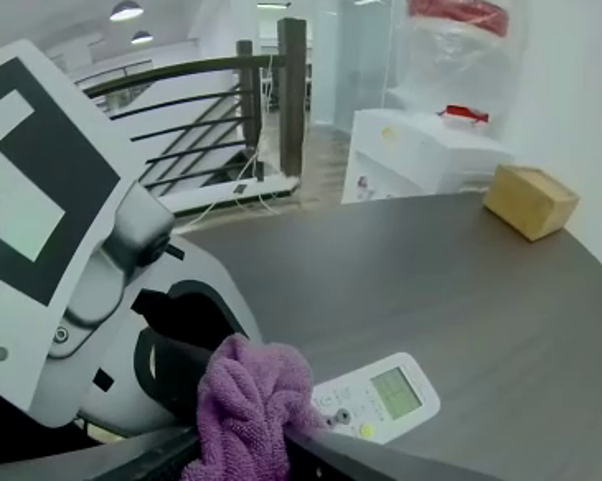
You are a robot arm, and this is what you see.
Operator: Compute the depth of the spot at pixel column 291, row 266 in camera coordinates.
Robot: It's 262 millimetres away.
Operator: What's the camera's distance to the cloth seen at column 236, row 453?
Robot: Approximately 63 millimetres.
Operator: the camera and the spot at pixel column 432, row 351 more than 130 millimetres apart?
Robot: Yep.
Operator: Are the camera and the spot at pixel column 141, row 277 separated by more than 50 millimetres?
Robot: Yep.
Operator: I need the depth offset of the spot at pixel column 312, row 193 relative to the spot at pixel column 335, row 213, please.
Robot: Estimated 1911 millimetres.
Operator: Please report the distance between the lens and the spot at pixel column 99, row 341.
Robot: Close to 68 millimetres.
